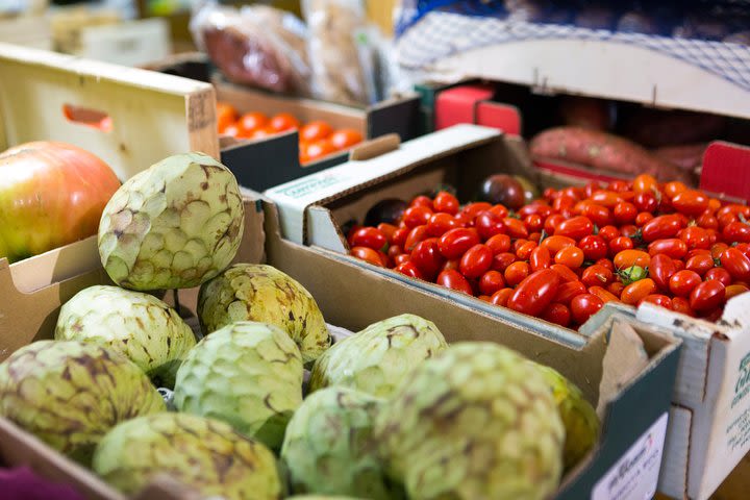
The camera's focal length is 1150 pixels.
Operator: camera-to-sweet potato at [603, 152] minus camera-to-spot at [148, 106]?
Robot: From the viewpoint, the sweet potato at [603, 152] is farther than the spot at [148, 106] by approximately 6.8 in.
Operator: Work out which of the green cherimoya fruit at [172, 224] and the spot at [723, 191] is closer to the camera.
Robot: Of the green cherimoya fruit at [172, 224] and the spot at [723, 191], the lower depth value goes to the green cherimoya fruit at [172, 224].
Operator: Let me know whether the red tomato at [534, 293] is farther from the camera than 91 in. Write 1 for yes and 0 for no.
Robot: 0
